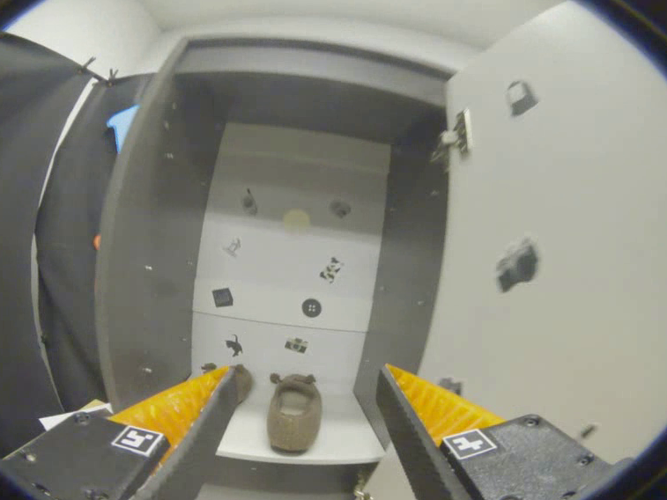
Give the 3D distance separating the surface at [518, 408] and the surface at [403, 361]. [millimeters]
Roughly 225 mm in a straight line.

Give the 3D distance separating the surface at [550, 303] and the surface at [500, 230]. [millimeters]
Roughly 87 mm in a straight line.

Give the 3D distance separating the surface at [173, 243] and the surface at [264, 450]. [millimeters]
Roughly 374 mm in a straight line.

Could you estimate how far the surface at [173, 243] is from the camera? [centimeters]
About 37.5 cm from the camera.

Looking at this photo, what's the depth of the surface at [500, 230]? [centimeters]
Around 21.0 cm.

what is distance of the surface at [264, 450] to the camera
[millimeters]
Approximately 306 mm.

